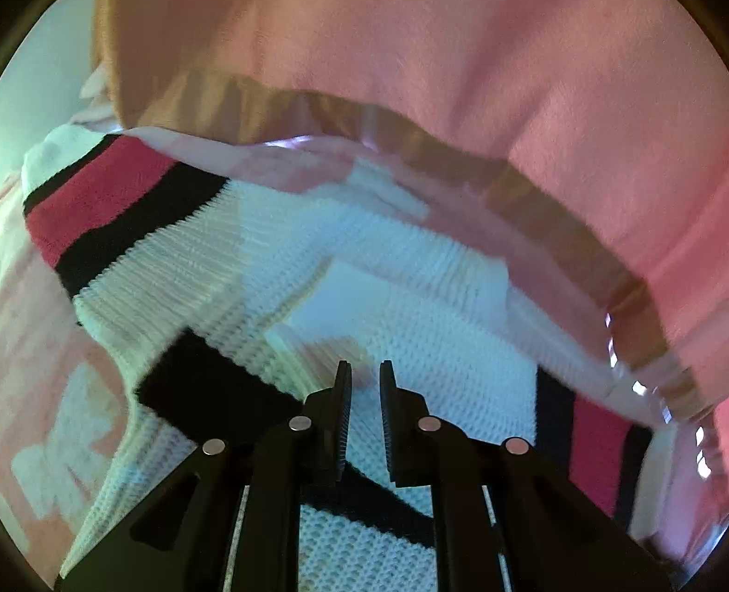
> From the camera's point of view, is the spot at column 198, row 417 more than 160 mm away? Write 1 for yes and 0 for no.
0
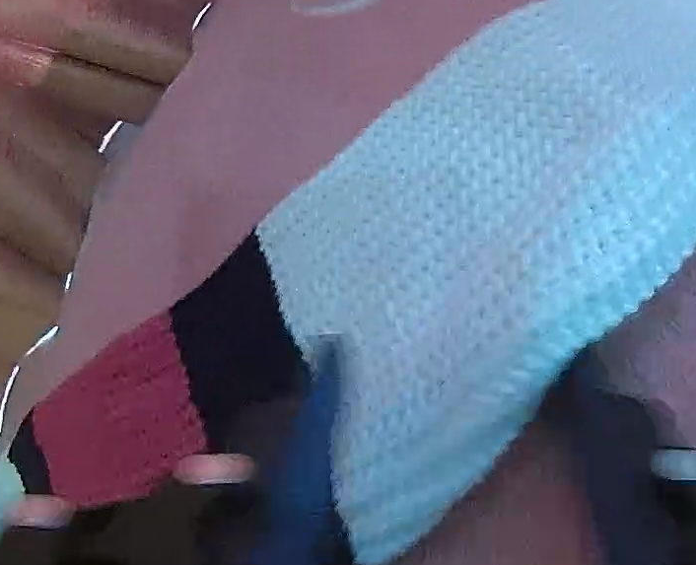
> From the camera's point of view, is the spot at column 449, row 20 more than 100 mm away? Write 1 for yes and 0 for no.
1
